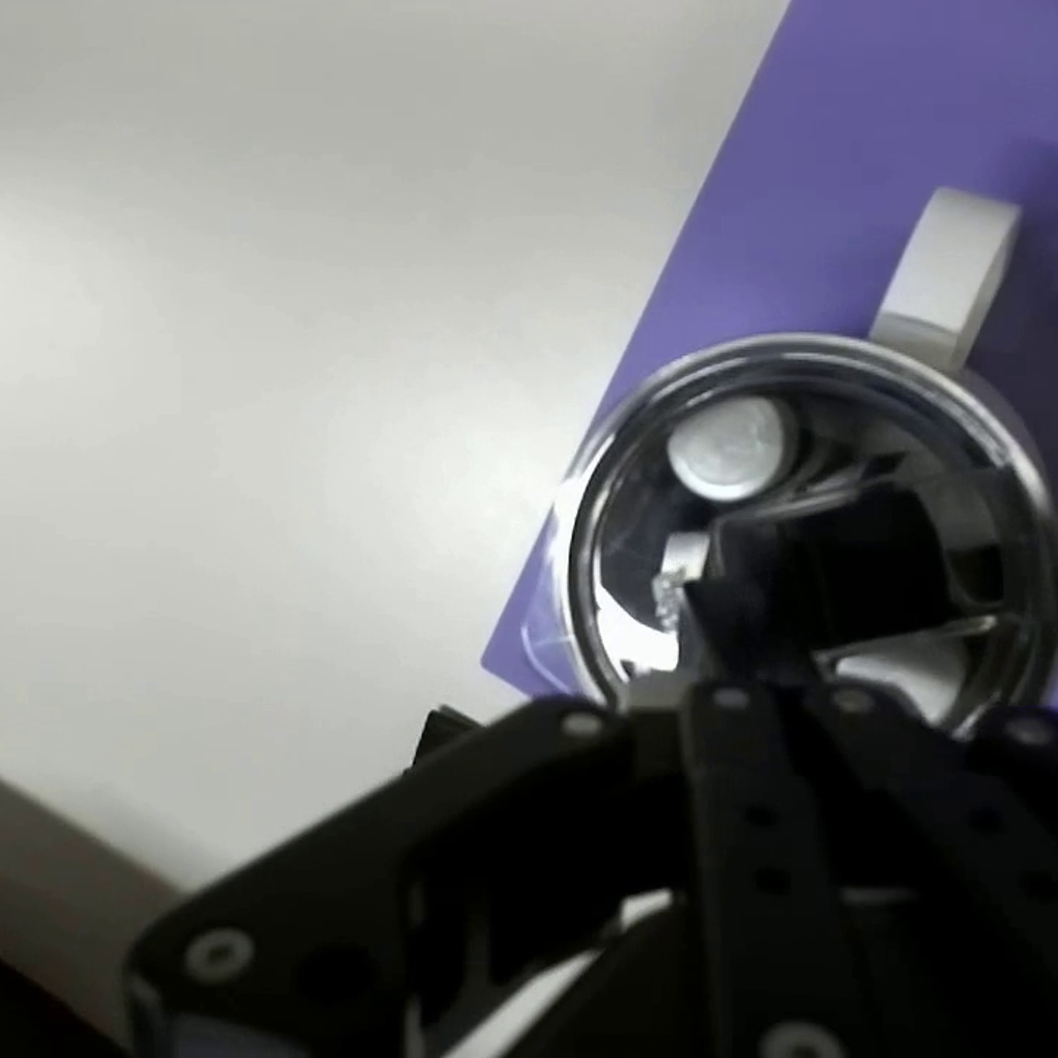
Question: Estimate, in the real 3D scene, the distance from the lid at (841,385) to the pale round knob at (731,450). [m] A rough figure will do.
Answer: 0.02m

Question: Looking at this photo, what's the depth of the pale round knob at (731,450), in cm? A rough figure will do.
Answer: 19cm

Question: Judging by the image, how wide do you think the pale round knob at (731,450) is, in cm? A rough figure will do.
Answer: 2cm

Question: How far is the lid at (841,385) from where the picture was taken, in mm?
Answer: 176mm

